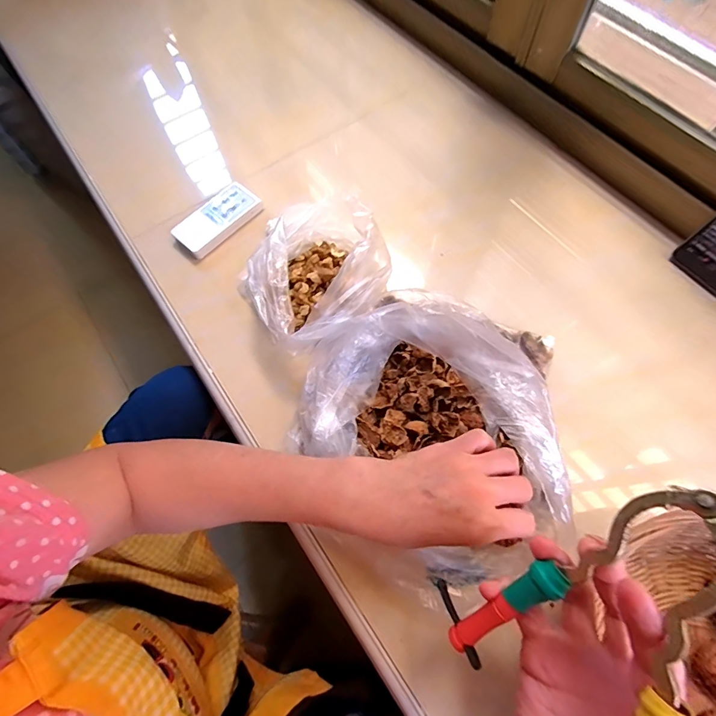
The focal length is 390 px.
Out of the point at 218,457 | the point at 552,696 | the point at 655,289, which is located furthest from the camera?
the point at 655,289

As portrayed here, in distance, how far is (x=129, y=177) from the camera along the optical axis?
151.8 centimetres

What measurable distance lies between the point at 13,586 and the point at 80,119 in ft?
4.199

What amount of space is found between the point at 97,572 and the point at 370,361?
34.5 cm

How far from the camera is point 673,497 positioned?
0.581 ft

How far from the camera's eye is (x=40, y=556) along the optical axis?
0.220 meters

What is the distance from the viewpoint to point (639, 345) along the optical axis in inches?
16.35

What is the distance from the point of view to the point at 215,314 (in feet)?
1.440

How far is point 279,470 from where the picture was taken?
0.922 feet

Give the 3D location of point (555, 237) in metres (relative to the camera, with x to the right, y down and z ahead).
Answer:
(0.237, -0.145, 0.467)

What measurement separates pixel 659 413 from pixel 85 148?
1.546 m

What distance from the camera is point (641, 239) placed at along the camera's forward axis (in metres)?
0.465

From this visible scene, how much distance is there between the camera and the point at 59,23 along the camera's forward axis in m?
0.723

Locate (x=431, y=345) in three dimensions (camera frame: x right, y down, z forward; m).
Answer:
(0.060, -0.010, 0.319)

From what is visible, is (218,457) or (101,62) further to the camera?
(101,62)

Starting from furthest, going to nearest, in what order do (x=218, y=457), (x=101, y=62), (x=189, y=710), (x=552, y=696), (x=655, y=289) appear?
(x=101, y=62) > (x=655, y=289) > (x=189, y=710) > (x=218, y=457) > (x=552, y=696)

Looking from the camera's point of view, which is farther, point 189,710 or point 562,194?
point 562,194

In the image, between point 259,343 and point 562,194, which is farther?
point 562,194

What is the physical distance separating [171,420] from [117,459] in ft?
0.517

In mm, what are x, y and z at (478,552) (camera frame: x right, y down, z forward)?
(101, 163, 327)

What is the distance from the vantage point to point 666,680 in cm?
16.0

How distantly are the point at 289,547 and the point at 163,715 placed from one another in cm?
59.3

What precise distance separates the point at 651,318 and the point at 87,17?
1101mm
